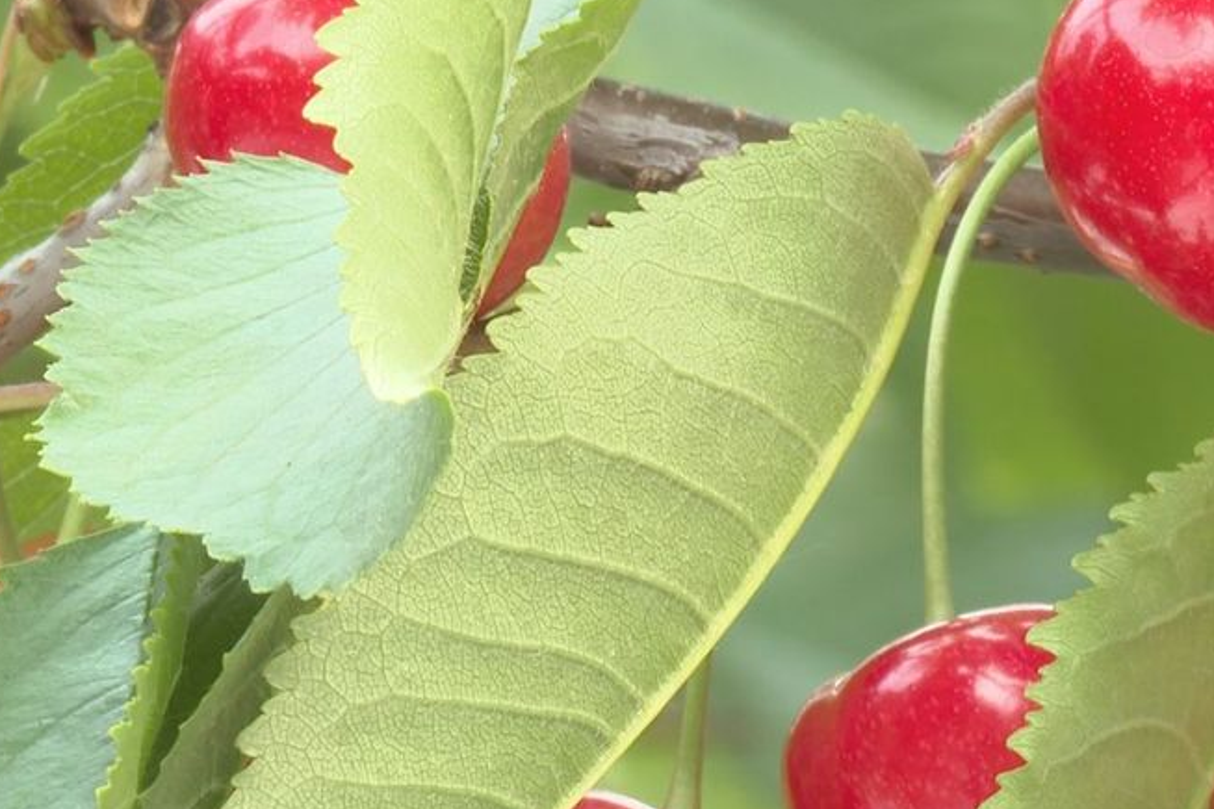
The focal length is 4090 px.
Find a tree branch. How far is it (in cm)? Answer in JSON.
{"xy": [711, 130], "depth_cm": 25.8}
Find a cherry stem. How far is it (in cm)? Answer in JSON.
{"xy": [936, 372], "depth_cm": 23.9}
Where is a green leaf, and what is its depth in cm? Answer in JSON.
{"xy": [555, 574], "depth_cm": 20.8}
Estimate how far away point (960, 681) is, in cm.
23.3
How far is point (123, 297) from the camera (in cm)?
20.0
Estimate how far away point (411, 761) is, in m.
0.205
